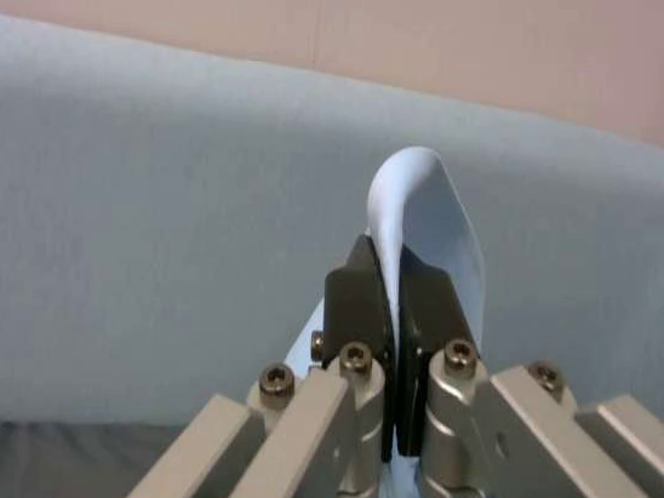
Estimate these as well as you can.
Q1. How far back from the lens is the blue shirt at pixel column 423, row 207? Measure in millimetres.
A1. 141 mm

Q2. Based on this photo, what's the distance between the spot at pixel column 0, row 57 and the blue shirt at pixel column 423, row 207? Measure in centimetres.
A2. 48.4 cm

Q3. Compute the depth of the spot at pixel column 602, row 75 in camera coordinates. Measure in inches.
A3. 23.8 in

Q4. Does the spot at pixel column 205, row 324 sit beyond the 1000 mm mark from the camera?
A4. no

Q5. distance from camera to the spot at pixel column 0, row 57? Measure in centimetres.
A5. 41.6 cm

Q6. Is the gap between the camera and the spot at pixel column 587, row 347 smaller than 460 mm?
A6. no

